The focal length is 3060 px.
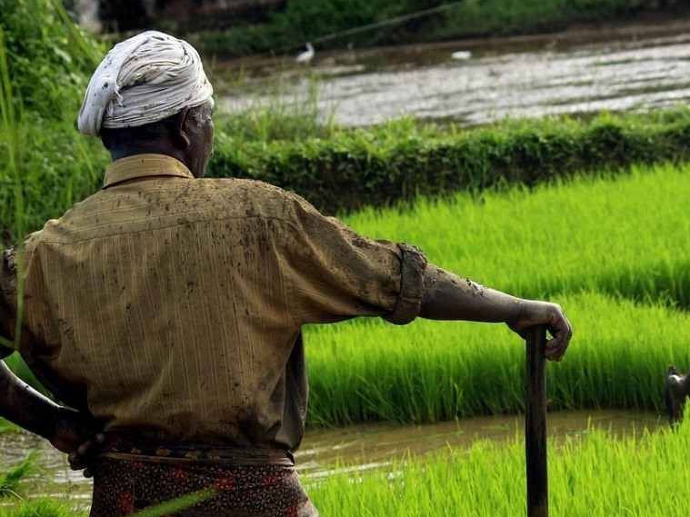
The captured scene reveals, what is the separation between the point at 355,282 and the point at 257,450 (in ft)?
0.95

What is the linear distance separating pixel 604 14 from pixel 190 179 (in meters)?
41.3

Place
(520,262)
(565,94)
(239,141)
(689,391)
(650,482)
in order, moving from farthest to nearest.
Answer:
(565,94), (239,141), (520,262), (689,391), (650,482)

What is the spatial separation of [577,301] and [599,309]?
16.2 inches

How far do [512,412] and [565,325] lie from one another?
19.8 feet

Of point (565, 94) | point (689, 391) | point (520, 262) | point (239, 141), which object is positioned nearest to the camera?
point (689, 391)

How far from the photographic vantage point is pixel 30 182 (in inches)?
493

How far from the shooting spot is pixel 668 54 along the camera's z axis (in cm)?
3544

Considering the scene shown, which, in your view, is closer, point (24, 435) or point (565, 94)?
point (24, 435)

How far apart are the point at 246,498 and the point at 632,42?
35.8 metres

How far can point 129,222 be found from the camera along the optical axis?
4.49 m

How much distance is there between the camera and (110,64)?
458cm

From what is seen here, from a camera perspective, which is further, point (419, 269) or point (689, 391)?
point (689, 391)

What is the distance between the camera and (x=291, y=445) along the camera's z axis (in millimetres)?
4654

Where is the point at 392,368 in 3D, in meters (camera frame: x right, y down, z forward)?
(0.17, 0.40, 11.13)

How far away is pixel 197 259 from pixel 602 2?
4158 centimetres

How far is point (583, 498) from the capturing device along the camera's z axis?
7.33 metres

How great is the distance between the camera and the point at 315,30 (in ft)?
160

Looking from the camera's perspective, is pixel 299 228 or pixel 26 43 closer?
pixel 299 228

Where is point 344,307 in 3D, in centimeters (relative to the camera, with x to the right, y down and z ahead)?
(0, 7, 459)

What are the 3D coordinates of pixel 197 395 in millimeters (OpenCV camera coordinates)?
(-214, 199, 4442)

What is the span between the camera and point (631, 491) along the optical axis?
24.1 feet

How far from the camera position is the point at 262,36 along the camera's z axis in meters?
47.7
